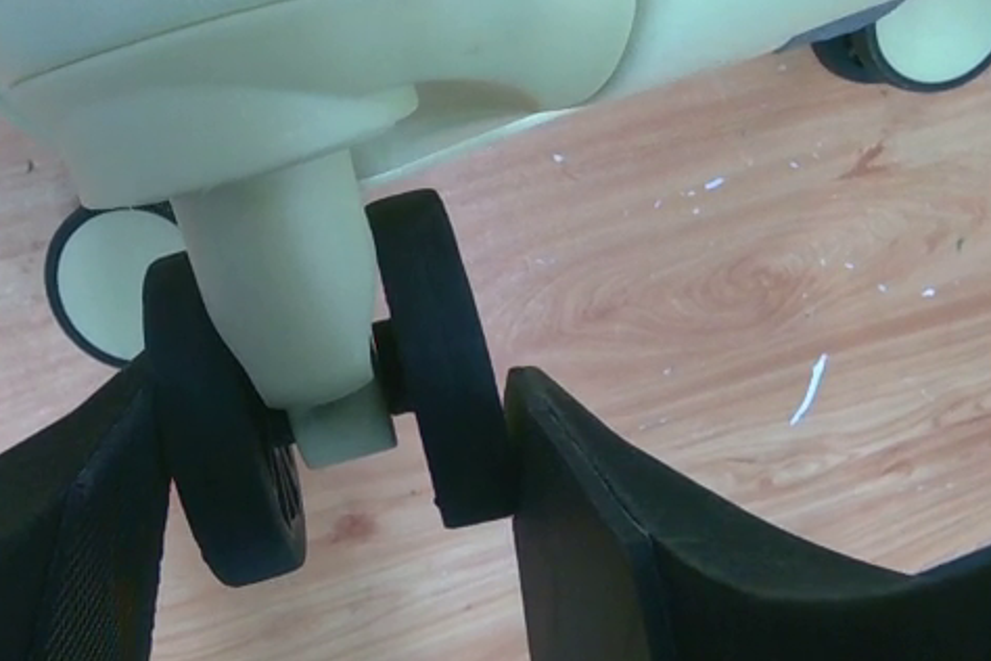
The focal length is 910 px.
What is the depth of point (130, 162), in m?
0.115
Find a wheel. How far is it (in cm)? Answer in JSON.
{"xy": [226, 440], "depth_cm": 12.7}
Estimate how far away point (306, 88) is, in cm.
11.0
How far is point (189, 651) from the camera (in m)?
0.341
